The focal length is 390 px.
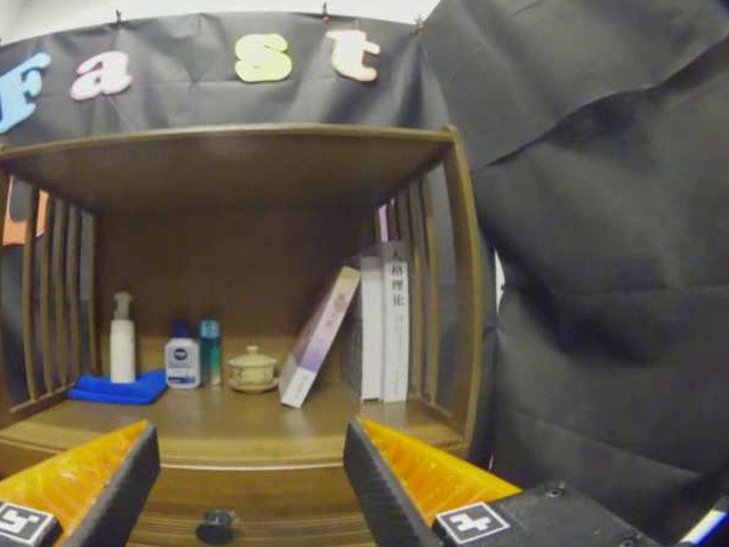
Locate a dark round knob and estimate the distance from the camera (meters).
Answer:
(215, 528), 0.299 meters

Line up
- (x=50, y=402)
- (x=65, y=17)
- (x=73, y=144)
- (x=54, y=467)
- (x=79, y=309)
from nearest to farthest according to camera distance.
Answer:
(x=54, y=467)
(x=73, y=144)
(x=50, y=402)
(x=79, y=309)
(x=65, y=17)

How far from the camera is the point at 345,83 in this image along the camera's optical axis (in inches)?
48.39

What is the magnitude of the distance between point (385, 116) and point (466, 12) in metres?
0.585

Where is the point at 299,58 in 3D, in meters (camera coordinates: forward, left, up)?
(1.221, 0.180, 0.912)

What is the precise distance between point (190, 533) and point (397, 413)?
1.060ft

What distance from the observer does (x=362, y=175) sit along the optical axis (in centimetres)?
54.8

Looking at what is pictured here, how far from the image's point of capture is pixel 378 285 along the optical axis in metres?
0.583

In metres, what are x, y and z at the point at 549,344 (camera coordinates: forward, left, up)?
(0.928, -0.506, -0.207)

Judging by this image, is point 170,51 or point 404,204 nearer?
point 404,204

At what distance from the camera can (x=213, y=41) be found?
1141 mm

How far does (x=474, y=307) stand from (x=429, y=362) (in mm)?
142

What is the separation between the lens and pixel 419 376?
1.783ft

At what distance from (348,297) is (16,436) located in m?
0.498

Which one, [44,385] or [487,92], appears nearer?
[44,385]

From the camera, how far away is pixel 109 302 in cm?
61.3

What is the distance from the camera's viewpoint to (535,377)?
939mm

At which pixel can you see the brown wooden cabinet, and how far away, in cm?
(227, 399), 56.5 cm

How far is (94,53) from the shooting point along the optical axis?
3.199 ft
